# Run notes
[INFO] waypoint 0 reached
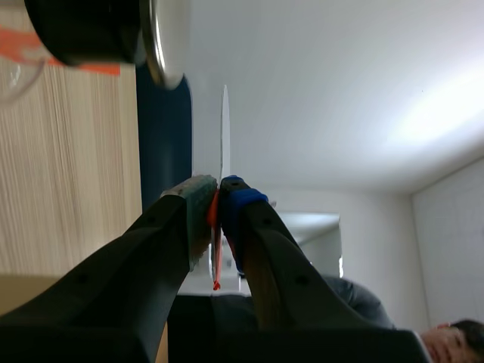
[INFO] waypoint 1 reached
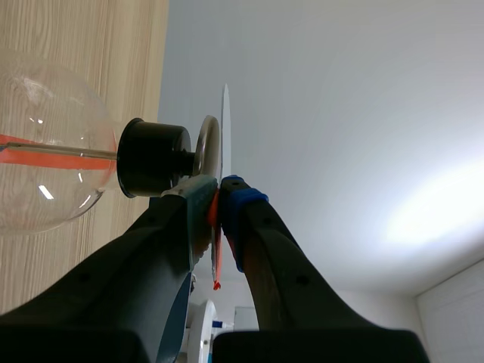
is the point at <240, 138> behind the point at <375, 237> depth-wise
No
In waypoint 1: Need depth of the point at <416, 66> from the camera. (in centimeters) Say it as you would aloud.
Ninety-four centimetres
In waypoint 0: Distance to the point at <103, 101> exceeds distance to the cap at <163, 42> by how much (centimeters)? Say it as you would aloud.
Twenty-eight centimetres
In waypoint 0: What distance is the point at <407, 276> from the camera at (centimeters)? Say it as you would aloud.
Two hundred forty-one centimetres
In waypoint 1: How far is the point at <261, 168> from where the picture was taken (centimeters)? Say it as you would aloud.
One hundred thirty-six centimetres
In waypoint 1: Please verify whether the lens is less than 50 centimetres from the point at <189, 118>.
No
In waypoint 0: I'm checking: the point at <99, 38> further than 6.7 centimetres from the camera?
Yes
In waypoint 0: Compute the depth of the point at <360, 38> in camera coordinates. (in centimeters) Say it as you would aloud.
One hundred eight centimetres
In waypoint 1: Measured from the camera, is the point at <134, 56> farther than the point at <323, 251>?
No
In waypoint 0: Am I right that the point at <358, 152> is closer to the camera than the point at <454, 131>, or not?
No
